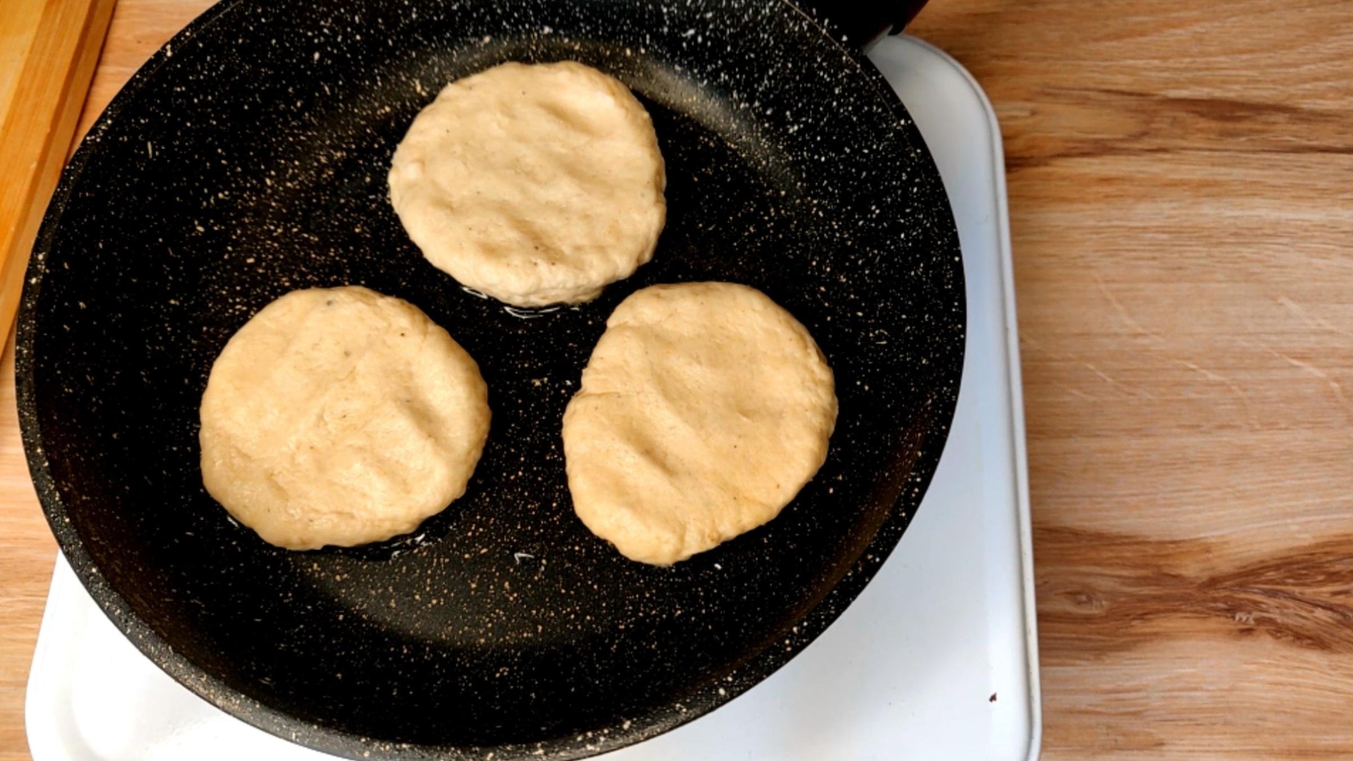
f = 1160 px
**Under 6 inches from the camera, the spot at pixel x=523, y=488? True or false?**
false

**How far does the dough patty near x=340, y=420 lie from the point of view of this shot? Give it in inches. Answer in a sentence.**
That's 13.1 inches.

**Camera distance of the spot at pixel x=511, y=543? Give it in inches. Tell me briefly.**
Depth: 13.3 inches.

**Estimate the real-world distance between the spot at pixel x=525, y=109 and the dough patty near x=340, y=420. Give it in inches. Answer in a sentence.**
The distance is about 4.4 inches.

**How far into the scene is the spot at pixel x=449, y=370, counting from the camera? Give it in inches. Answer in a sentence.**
The spot at pixel x=449, y=370 sits about 13.2 inches away.

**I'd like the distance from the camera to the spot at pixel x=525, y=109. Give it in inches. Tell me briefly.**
Estimated at 14.3 inches.

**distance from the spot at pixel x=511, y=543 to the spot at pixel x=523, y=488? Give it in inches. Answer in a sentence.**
My estimate is 0.7 inches.

